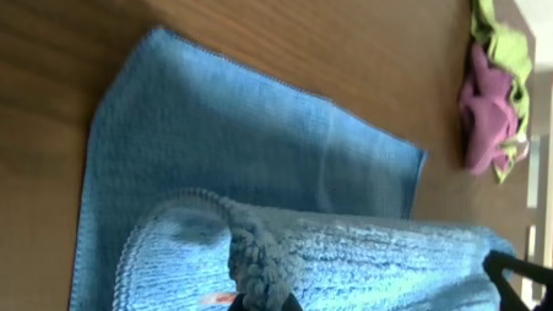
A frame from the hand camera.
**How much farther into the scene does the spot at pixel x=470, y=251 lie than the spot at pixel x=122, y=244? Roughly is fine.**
0.12 meters

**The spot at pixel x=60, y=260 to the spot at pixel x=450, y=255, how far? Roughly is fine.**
0.22 meters

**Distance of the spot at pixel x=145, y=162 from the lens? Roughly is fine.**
0.17 meters

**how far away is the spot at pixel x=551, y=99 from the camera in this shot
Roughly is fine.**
1.12 meters

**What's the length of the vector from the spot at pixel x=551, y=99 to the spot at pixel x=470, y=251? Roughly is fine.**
1.07 meters

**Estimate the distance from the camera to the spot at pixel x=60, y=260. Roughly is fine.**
0.15 meters

